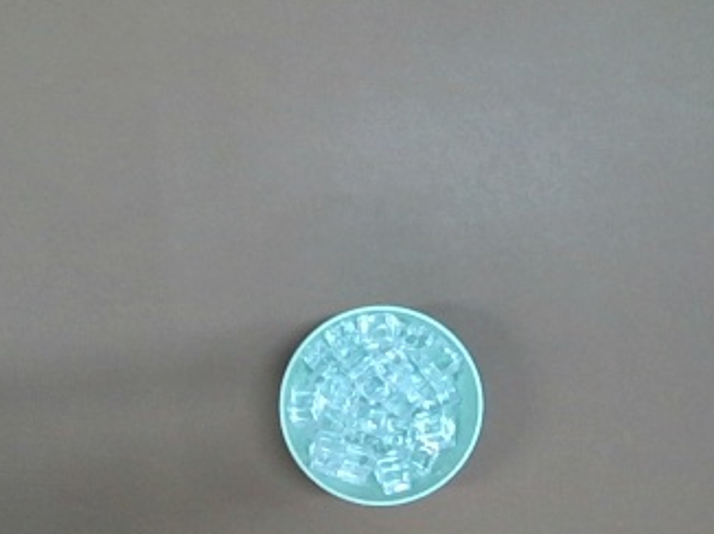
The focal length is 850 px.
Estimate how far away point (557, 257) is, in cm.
59.9
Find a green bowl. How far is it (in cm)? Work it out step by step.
Position in the image: (384, 405)
Edges: (279, 405), (482, 405)
Apparent size = 482 - 279 = 203 px
Actual size ≈ 13.7 cm
Distance from the camera = focal length · actual size / apparent size = 850 · 13.7 / 203 = 57.4 cm
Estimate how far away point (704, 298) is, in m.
0.603
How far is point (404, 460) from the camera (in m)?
0.583
